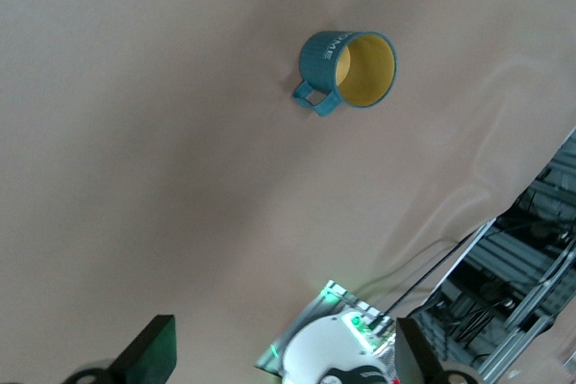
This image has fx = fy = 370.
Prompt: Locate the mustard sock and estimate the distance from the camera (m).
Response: Not found.

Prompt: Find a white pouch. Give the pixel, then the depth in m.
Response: Not found.

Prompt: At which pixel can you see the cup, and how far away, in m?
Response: (348, 68), 0.467 m

